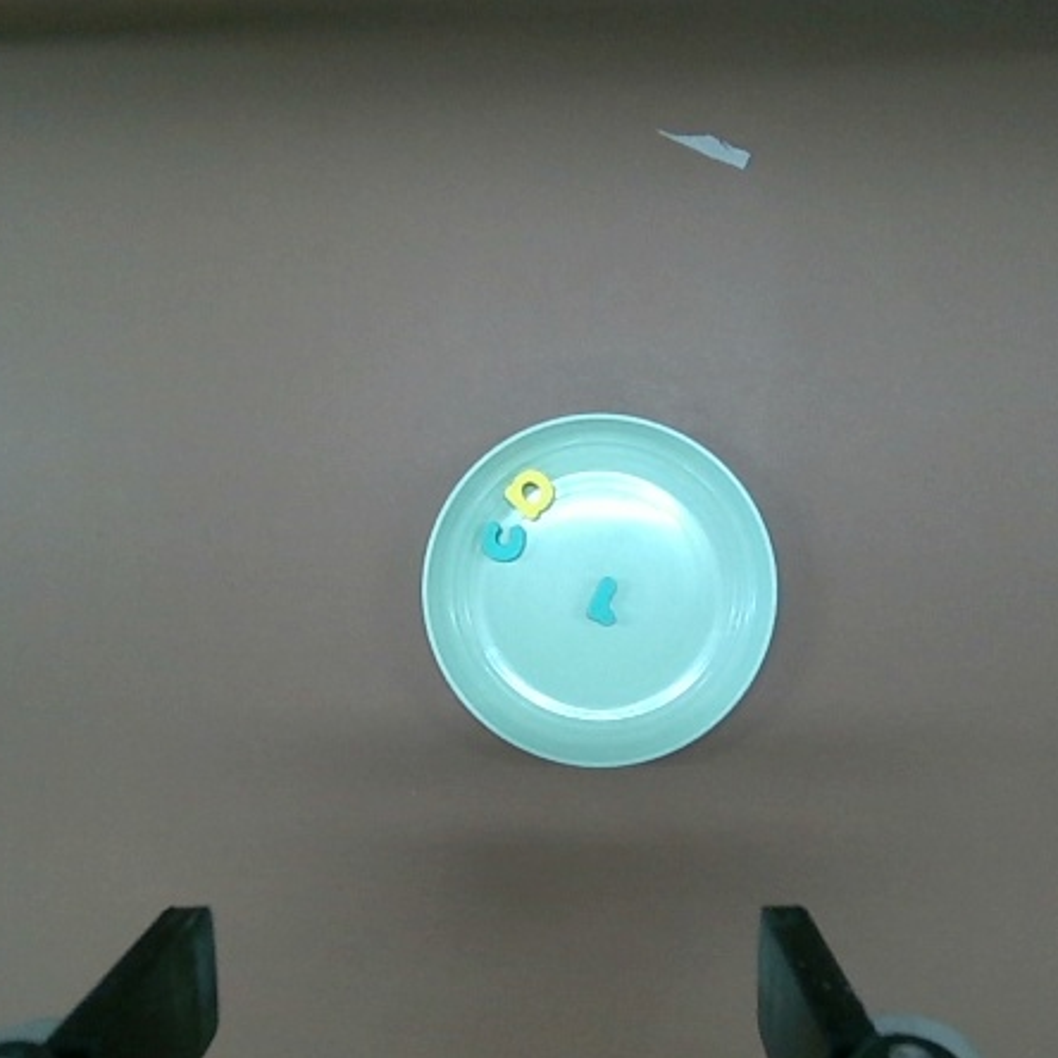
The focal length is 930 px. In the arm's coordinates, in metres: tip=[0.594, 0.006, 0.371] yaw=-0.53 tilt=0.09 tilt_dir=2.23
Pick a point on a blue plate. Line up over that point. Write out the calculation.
Blue plate: at (601, 644)
Spot straight below the gripper: (588, 650)
Error right in the image ≈ 0.008 m
Error up in the image ≈ 0.002 m
Image right, in the arm's axes = (cos(yaw), sin(yaw)) = (cos(-0.53), sin(-0.53)) = (0.863, -0.506)
Image up, in the arm's axes = (-sin(yaw), cos(yaw)) = (0.506, 0.863)
Move = error right × image right + error up × image up = 0.008 × (0.863, -0.506) + 0.002 × (0.506, 0.863) = (0.008, -0.002) m
New position = tip + move = (0.594, 0.006) + (0.008, -0.002) = (0.602, 0.004) m
Length of the move = √(0.008² + (-0.002)²) = 0.008 m
Lined up before moving (within 0.02 m)? 0.008 < 0.02, so yes
